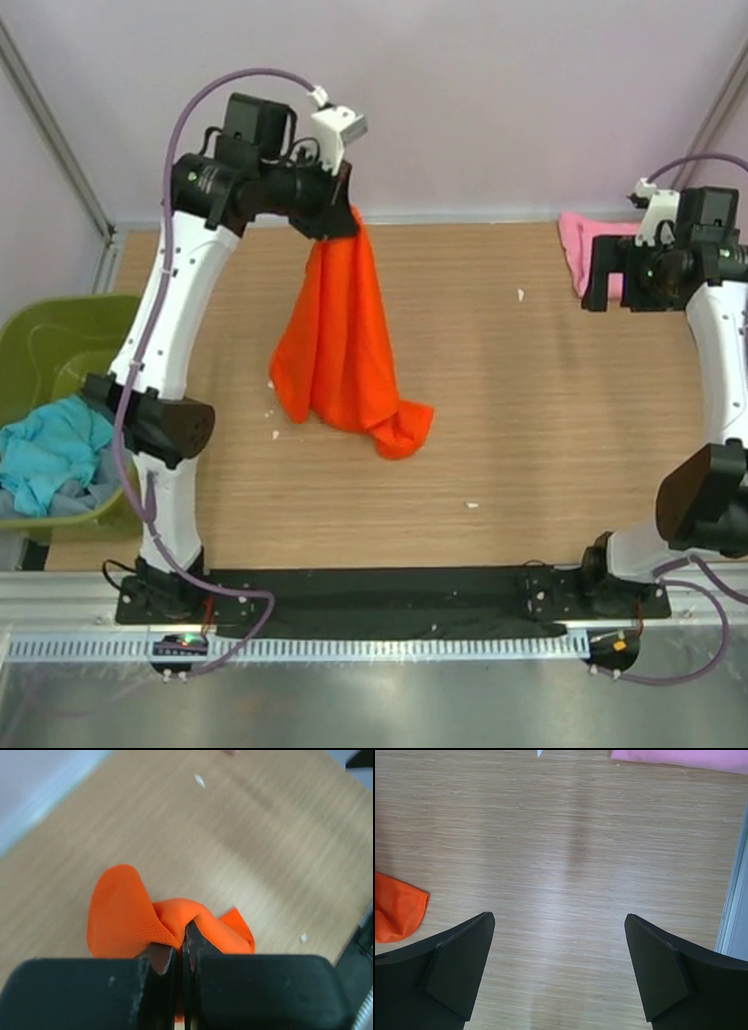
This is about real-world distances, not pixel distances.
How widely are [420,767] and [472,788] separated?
90 mm

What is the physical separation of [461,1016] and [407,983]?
4.7 centimetres

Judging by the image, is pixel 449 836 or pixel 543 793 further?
pixel 449 836

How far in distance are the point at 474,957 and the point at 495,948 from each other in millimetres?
302

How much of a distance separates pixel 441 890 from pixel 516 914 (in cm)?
13.7

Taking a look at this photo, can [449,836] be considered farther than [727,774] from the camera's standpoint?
Yes

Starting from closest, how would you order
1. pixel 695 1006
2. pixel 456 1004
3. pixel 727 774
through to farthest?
pixel 695 1006 < pixel 456 1004 < pixel 727 774

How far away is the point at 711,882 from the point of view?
343 mm

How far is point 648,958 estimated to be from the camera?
109mm

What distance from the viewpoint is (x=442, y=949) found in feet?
0.283

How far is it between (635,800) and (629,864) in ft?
0.311

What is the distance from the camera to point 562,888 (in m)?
0.371

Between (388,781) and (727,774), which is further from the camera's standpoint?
(388,781)

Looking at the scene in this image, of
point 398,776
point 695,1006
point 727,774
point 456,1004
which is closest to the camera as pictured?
point 695,1006

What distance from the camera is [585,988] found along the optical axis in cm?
39.9

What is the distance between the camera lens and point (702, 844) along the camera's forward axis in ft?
1.101

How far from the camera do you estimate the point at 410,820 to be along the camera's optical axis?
1.239 ft

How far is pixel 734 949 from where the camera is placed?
352 mm

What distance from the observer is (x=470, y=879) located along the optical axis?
385 millimetres

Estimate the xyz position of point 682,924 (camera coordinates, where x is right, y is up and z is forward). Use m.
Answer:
(0.191, -0.054, 0.360)

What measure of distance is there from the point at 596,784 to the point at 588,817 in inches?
1.91

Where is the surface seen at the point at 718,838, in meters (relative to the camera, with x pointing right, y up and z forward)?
(0.231, 0.076, 0.332)

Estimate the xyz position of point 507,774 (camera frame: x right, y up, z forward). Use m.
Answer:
(-0.082, 0.177, 0.348)
